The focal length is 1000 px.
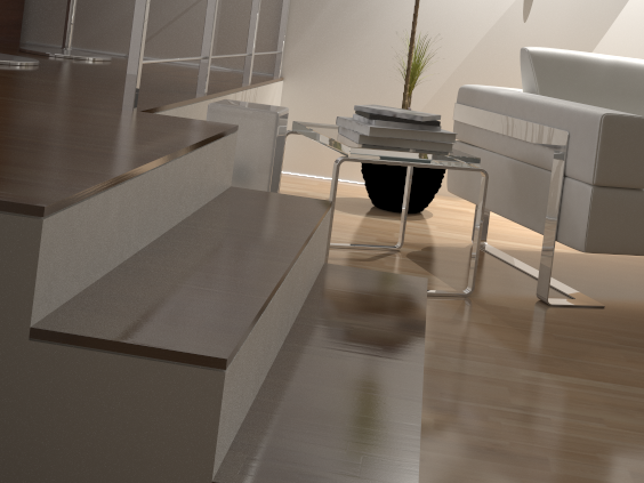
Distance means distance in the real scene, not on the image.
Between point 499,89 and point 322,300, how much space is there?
4.75 feet

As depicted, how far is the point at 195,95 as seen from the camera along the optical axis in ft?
10.2

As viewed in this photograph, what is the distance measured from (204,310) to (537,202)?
177 cm

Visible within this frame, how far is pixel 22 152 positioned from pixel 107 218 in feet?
0.75

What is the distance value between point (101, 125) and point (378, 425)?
3.07ft

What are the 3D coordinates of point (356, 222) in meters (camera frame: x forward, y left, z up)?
(3.82, -0.13, 0.08)

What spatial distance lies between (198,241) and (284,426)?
0.48 meters

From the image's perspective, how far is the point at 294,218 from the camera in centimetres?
217

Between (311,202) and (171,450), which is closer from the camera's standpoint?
(171,450)

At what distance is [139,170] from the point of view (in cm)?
165

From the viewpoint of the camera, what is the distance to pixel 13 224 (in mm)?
1266

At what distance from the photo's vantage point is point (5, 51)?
13.1 feet

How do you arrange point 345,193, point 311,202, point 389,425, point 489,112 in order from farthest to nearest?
point 345,193 → point 489,112 → point 311,202 → point 389,425

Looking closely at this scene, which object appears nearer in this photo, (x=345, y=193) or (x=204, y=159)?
(x=204, y=159)

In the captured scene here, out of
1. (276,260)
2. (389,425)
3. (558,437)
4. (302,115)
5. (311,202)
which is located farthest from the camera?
(302,115)

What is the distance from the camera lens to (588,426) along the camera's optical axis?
81.5 inches

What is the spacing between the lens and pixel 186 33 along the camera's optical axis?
4699 mm

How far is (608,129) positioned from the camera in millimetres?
2720

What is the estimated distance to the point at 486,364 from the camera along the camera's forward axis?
237 cm

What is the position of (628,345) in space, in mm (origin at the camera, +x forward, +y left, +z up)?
(2663, -788, -260)

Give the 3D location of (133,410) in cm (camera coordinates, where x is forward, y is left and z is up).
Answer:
(129, 23, -20)

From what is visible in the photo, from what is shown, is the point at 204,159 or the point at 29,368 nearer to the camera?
the point at 29,368

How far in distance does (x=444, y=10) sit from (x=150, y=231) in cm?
308
